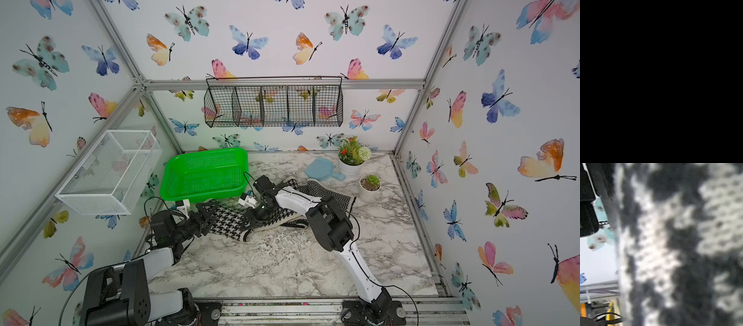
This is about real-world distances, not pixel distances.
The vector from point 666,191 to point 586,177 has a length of 11 cm.
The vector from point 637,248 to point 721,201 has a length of 2 cm.
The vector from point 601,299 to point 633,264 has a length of 68 cm.
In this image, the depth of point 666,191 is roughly 5 cm.
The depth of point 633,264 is 6 cm.
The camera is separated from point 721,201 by 5 cm.
